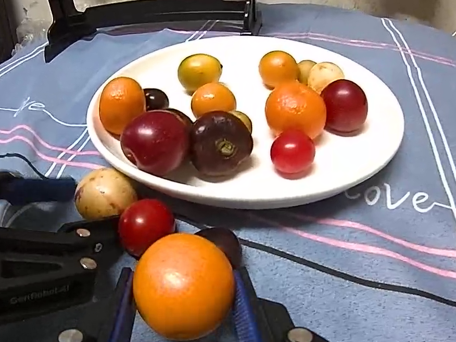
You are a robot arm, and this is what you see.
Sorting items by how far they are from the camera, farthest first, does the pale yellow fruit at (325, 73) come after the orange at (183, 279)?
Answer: no
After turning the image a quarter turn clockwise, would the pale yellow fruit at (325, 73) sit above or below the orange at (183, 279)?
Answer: below
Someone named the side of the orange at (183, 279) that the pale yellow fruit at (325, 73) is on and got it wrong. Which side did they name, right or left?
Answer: left
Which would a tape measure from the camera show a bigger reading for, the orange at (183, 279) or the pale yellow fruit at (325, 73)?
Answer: the pale yellow fruit
